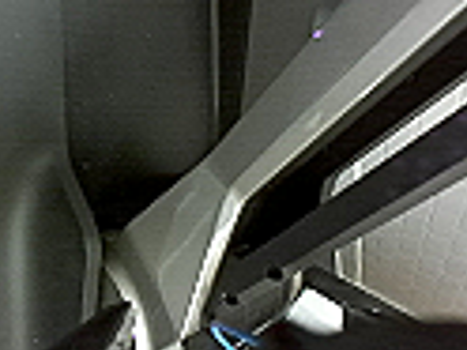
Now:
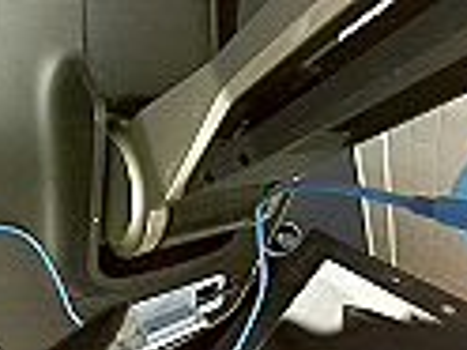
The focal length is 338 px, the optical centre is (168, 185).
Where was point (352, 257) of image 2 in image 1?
[330, 284]
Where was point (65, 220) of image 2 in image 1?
out of view
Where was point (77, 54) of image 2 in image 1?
[59, 158]
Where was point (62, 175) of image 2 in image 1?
[41, 309]
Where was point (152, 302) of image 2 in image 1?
out of view
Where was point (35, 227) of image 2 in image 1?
out of view
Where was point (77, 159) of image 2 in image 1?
[61, 294]
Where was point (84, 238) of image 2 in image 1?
out of view
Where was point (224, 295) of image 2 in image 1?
out of view
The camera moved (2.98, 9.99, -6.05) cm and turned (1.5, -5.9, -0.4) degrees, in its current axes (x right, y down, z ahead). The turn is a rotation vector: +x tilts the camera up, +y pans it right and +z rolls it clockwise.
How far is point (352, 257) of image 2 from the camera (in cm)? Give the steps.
Same point in image 1: (330, 284)
Lens distortion: small
Without the rotation = (330, 284) rotated by (-1.5, 5.9, 0.4) degrees = (376, 301)
Shift in y = 301 − 257 = 44 px
Pixels from centre = 301 − 185 = 116 px
Depth = (focal length × move down − pixels from centre × move ahead) / shift = (338 × 9.99 − 116 × (-6.05)) / 44 = (3376.62 − (-701.8)) / 44 = 4078.42 / 44 = 92.7 cm
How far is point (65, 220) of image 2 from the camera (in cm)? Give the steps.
Same point in image 1: out of view, so can't triangulate
Depth by eye ≈ 30.8 cm
